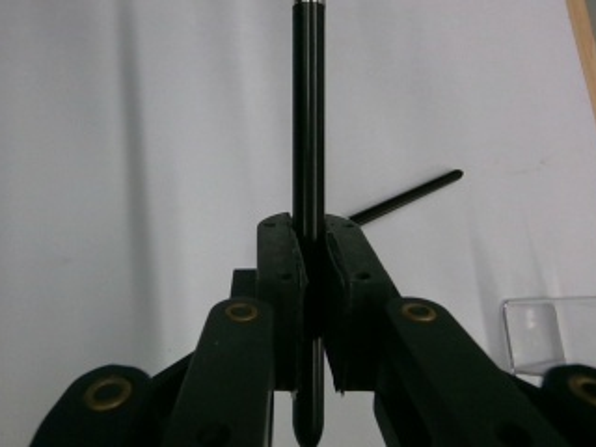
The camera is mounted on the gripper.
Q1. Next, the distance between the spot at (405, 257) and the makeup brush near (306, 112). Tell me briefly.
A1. Estimated: 0.165 metres.

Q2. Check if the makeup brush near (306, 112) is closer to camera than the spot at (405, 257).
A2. yes

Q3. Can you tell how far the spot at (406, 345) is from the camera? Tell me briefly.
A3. Roughly 0.063 metres from the viewpoint.

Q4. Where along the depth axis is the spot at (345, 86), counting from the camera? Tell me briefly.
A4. I'd say 0.236 metres.

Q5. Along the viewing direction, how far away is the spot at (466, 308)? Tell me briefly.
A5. Estimated at 0.251 metres.

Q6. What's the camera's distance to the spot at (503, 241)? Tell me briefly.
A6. The spot at (503, 241) sits about 0.282 metres away.

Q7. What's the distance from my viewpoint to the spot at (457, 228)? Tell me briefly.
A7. The spot at (457, 228) sits about 0.261 metres away.

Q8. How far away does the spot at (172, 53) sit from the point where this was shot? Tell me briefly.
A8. It's about 0.184 metres away.

